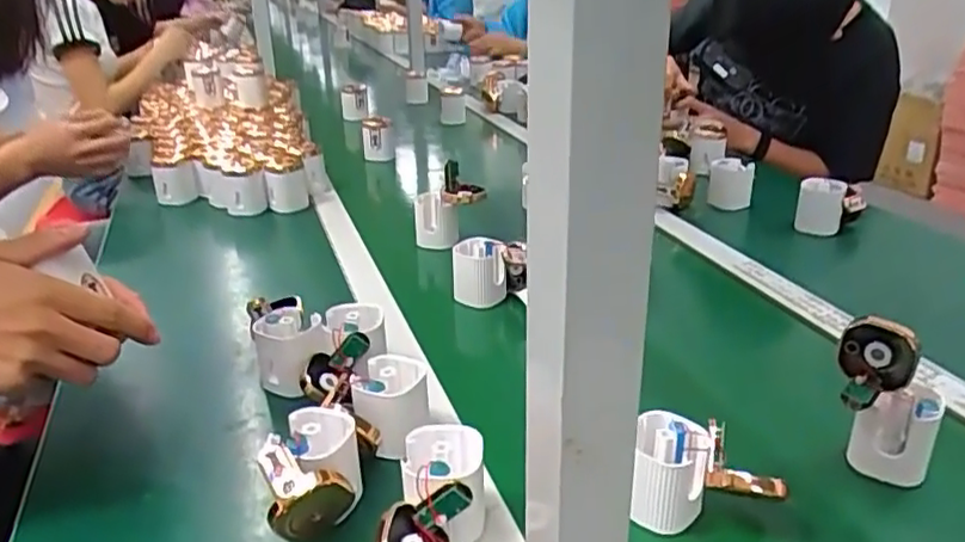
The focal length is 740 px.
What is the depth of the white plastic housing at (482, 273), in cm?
83.8
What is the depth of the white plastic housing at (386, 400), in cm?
59.7
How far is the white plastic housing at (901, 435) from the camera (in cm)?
55.5
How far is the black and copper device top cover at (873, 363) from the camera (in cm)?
54.4
